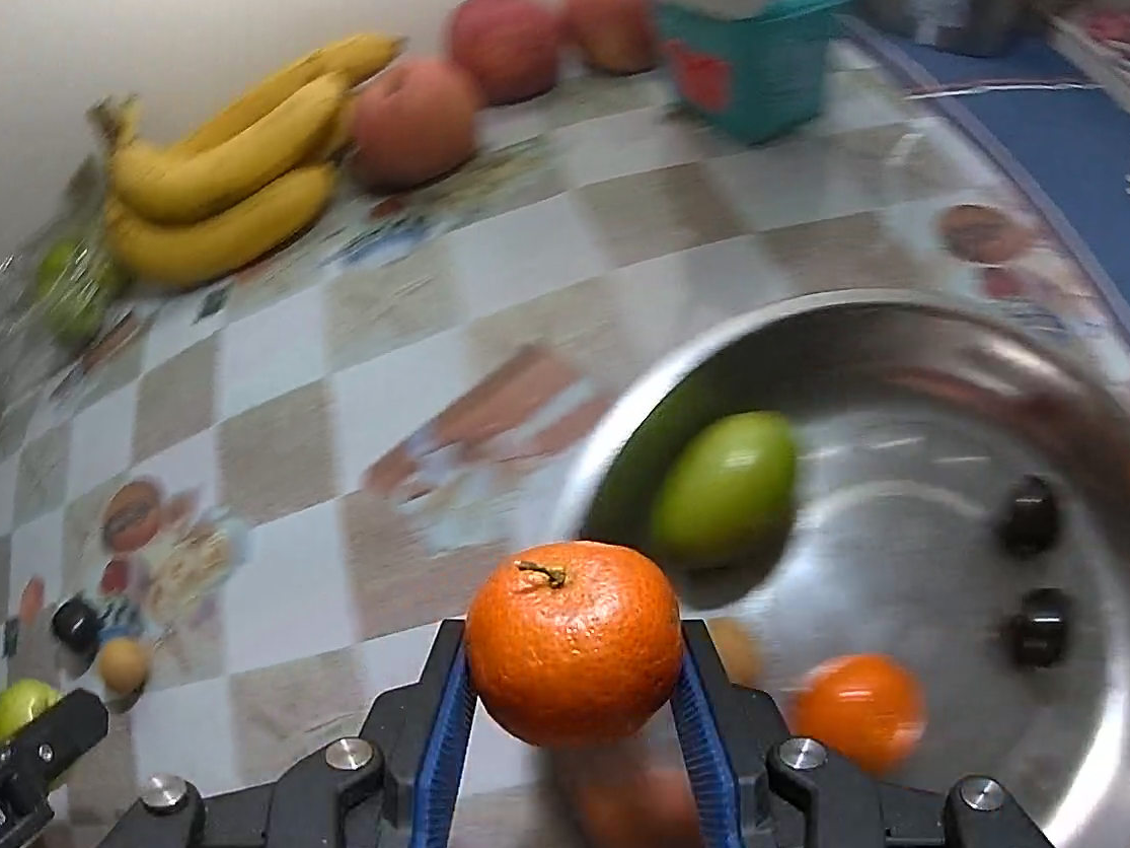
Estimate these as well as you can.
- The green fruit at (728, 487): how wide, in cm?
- 4.0 cm
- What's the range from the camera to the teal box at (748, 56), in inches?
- 9.0 in
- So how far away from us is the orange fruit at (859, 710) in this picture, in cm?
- 14.5 cm
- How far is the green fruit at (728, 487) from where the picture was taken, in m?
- 0.177 m
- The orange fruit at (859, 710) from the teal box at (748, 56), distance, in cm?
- 26.9 cm
